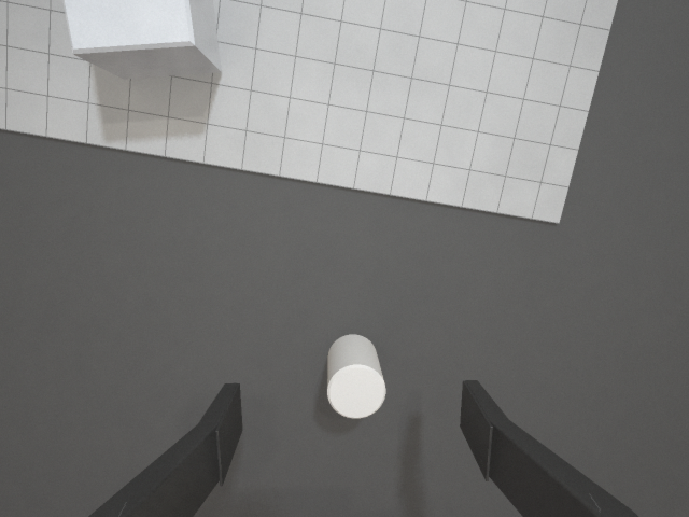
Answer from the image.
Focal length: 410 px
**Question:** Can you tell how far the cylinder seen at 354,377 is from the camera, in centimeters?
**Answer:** About 18.3 cm.

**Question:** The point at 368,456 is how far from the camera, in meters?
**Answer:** About 0.235 m.

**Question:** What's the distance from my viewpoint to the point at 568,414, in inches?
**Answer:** About 9.2 in.

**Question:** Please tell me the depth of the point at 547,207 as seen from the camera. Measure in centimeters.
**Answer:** About 20.9 cm.

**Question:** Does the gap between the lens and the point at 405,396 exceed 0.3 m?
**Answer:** No.

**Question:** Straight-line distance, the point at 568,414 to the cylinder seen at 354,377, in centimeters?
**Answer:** About 13.9 cm.

